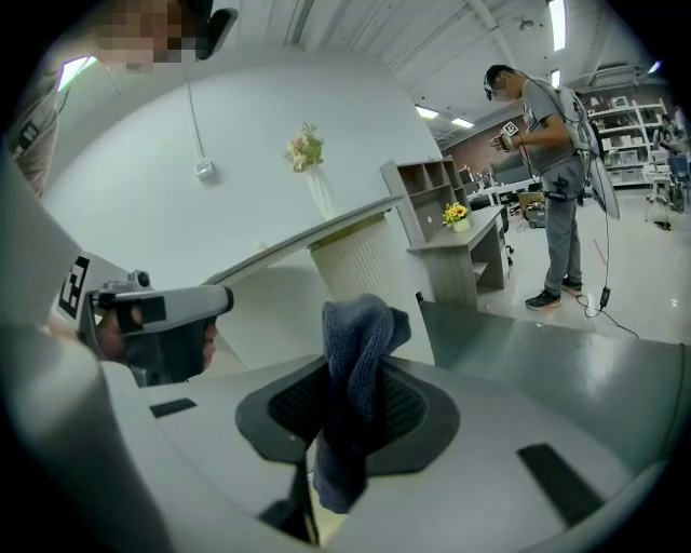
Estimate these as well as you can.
Input: Do you think the dark blue cloth or the spot at (263,314) is closer to the camera?
Output: The dark blue cloth
Input: How far does the spot at (486,166) lie from the point of view of this shot?
Output: 3256 mm
